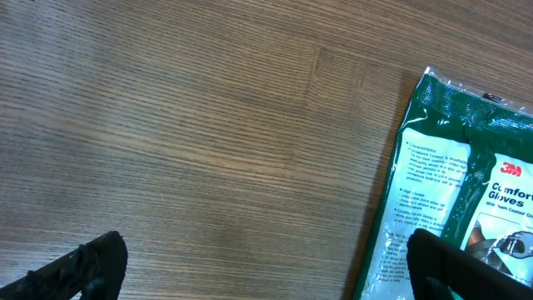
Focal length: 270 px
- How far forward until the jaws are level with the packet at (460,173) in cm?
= 10.7
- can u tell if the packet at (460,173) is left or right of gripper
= right
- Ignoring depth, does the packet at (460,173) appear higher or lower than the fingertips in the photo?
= higher
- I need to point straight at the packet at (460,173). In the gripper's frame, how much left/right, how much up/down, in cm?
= right 14.9 / down 3.4
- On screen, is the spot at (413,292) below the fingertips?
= yes
